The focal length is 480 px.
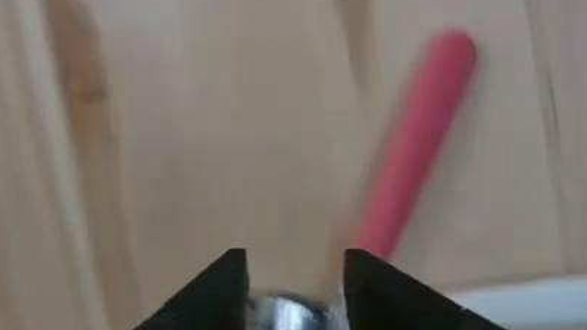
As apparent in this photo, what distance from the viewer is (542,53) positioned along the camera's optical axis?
0.195 m

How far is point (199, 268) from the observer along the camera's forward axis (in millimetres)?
164

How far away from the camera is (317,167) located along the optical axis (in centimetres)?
17.4

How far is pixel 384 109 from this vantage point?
18.0cm

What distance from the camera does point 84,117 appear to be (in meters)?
0.157

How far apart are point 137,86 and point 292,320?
0.098m

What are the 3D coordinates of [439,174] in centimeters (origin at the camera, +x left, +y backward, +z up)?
(-5.4, -18.5, -0.4)

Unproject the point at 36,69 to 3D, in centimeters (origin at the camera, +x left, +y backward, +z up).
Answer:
(8.6, -15.4, 3.2)

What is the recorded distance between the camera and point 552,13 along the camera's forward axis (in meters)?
0.196

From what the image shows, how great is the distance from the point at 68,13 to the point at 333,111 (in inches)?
3.81

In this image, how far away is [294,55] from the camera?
17.3 cm

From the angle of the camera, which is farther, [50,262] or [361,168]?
[361,168]

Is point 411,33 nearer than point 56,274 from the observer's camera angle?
No

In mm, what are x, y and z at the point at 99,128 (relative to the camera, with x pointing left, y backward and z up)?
(66, -158, 12)

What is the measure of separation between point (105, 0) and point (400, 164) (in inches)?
4.53

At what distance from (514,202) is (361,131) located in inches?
2.68

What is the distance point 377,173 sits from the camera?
7.02 inches

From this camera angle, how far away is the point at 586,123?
199 mm

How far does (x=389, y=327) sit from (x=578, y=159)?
155 millimetres

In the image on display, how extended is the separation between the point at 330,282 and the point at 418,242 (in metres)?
0.037

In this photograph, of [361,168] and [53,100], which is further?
[361,168]
